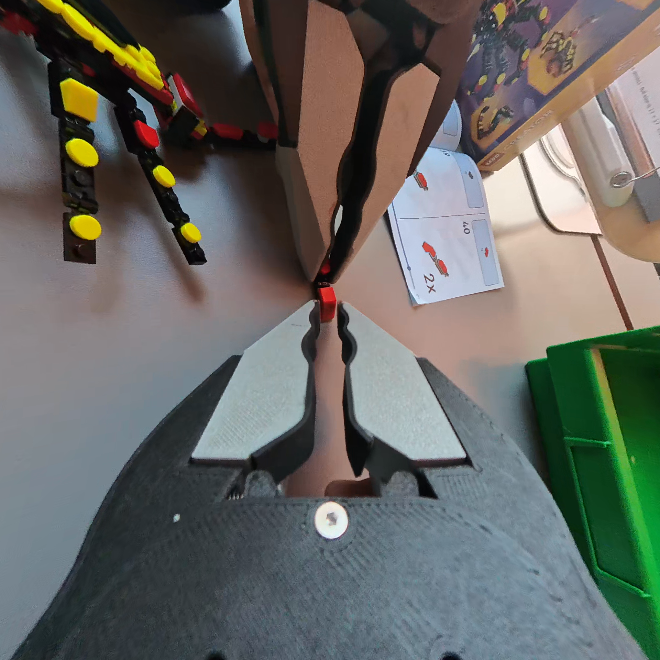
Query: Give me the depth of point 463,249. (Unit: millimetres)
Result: 220 millimetres, roughly.
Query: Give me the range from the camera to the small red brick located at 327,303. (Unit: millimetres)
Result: That's 151 millimetres.
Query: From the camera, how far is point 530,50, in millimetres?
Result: Roughly 197 millimetres from the viewpoint.
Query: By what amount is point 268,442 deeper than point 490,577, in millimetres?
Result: By about 24 millimetres.
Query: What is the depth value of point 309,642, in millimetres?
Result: Roughly 37 millimetres from the viewpoint.
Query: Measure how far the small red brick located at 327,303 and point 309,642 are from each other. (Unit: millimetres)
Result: Around 127 millimetres.
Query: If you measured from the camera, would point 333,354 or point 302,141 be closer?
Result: I'd say point 302,141.
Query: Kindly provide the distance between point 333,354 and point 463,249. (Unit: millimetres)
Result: I'd say 145 millimetres.
